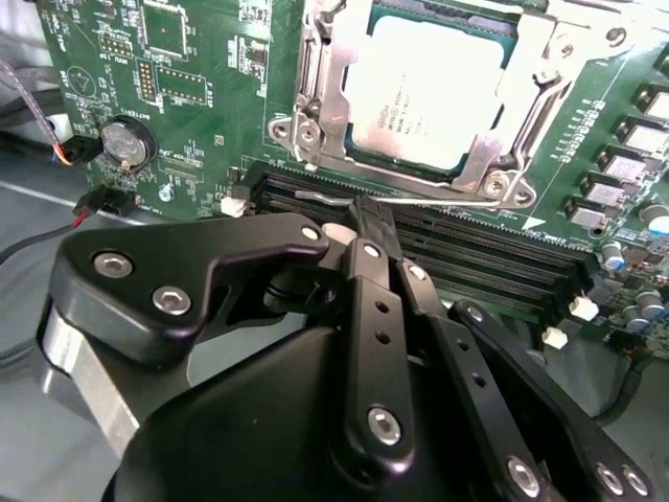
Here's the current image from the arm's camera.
Query: How far is the point at (569, 91) away from the green motherboard at (198, 63) (meters)?
Result: It comes to 0.124 meters.
Query: Distance between the point at (248, 222) and the point at (541, 56) please
Give it in meters.
Result: That's roughly 0.095 meters.
Query: nearer the camera? the point at (248, 222) or the green motherboard at (198, 63)
Result: It looks like the point at (248, 222) is nearer.
